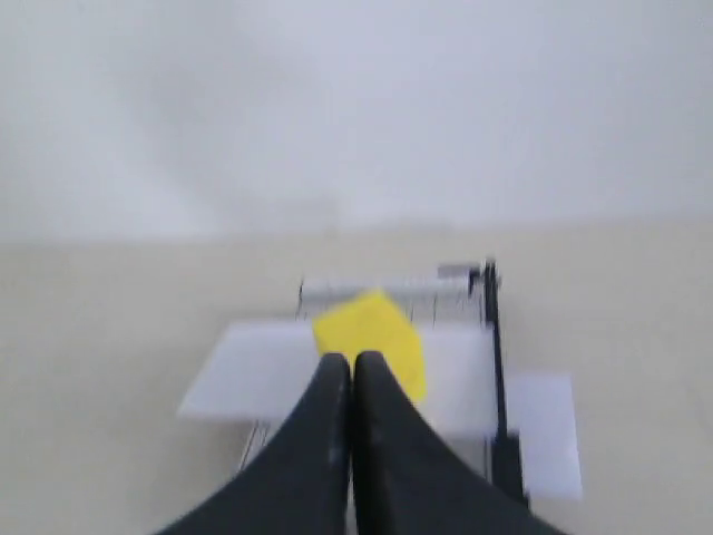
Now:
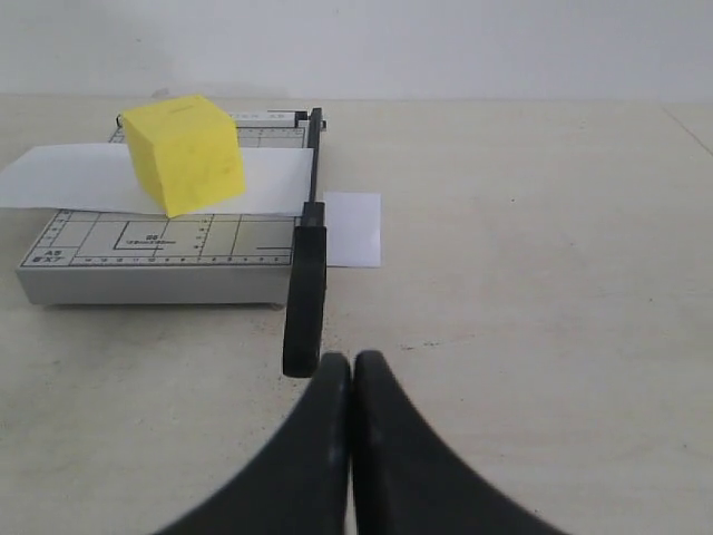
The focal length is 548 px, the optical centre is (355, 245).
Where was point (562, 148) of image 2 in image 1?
out of view
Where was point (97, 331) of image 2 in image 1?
out of view
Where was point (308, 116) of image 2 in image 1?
[481, 275]
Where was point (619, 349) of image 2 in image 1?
out of view
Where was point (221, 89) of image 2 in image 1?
[386, 229]
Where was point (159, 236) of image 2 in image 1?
hidden
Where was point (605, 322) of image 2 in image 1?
out of view
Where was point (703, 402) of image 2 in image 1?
out of view
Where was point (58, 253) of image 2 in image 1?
hidden
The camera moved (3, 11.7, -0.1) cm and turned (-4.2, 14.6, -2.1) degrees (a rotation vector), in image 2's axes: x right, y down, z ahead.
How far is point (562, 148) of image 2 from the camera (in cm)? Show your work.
Same point in image 1: out of view, so can't triangulate
Depth ≈ 56.2 cm
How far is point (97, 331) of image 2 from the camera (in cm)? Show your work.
Same point in image 1: out of view, so can't triangulate
Depth ≈ 36.3 cm
